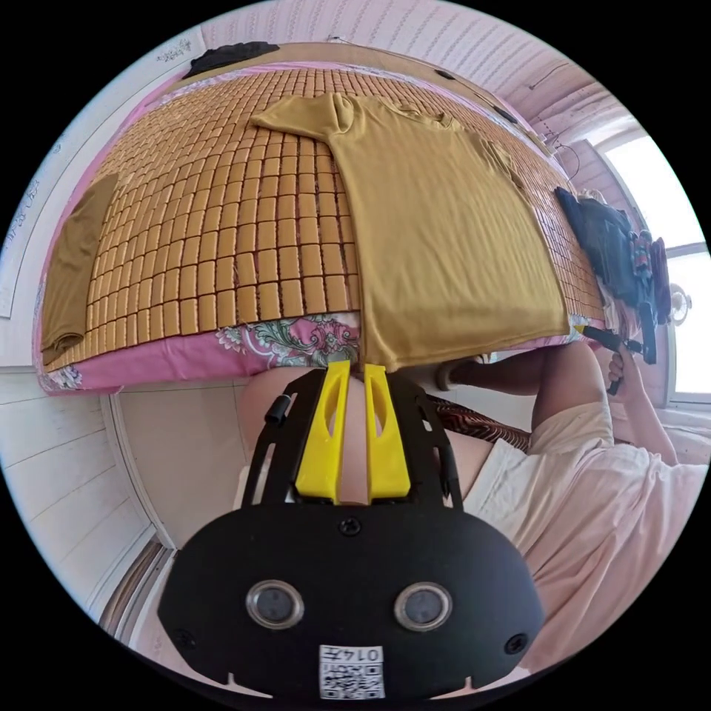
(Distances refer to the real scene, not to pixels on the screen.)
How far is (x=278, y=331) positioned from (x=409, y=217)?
21.6 cm

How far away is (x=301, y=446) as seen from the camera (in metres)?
0.072

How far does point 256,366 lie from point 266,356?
0.054 feet

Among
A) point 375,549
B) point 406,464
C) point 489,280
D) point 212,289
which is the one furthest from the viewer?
point 489,280

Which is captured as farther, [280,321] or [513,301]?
[513,301]

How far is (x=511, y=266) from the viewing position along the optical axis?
0.880ft

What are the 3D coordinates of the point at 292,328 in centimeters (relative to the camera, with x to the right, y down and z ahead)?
(-6.7, -3.6, 20.5)

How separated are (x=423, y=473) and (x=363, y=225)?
9.68 inches

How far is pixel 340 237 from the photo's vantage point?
0.208m

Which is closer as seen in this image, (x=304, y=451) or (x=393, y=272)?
(x=304, y=451)

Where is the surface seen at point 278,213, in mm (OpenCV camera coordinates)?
(-92, -170, 191)

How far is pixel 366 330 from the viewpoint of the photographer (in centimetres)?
21.8

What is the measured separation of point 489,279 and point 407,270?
0.138 m

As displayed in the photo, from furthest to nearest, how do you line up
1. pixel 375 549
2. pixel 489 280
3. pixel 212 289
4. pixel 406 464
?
pixel 489 280
pixel 212 289
pixel 406 464
pixel 375 549

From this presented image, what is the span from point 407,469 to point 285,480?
42mm

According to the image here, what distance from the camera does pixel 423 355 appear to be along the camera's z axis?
0.252 metres

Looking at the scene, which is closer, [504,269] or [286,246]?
[286,246]

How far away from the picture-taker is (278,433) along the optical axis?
0.076 meters

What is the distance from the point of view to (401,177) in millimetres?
222

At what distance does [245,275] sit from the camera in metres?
0.185

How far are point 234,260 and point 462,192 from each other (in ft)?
1.172

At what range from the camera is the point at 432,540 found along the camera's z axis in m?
0.041

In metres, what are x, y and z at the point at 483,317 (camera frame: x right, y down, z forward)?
(0.175, -0.064, 0.257)
